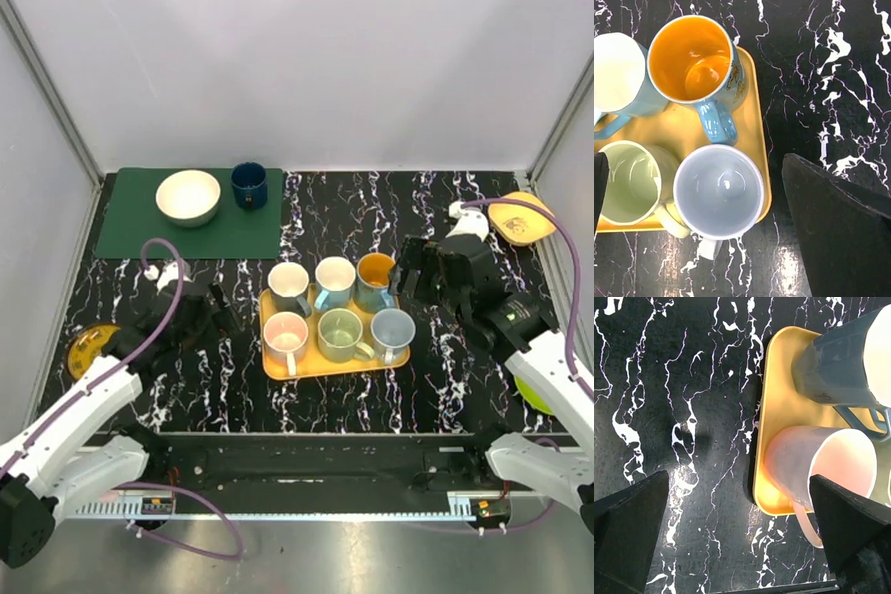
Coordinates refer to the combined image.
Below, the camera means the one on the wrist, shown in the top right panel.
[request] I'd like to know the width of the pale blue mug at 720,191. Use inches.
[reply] Approx. 3.3 inches
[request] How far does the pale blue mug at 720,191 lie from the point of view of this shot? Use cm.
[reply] Approx. 34.6 centimeters
